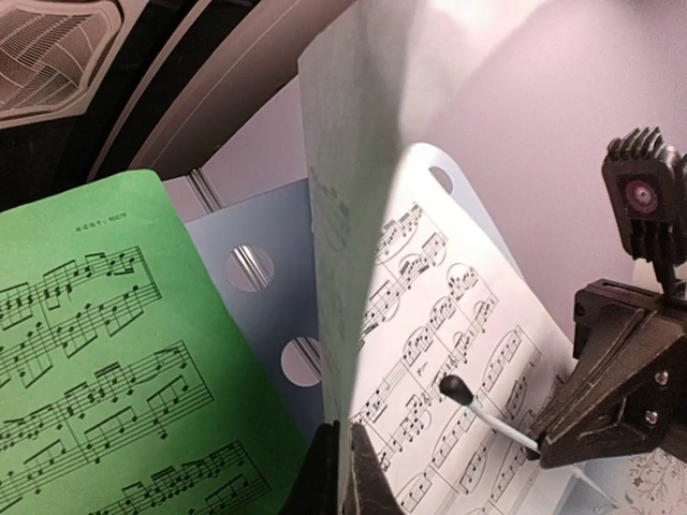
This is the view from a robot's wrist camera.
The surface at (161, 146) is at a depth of 254 centimeters.
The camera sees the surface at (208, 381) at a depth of 12 centimeters.
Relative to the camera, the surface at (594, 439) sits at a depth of 11 centimeters.
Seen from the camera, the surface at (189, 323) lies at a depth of 12 centimeters.
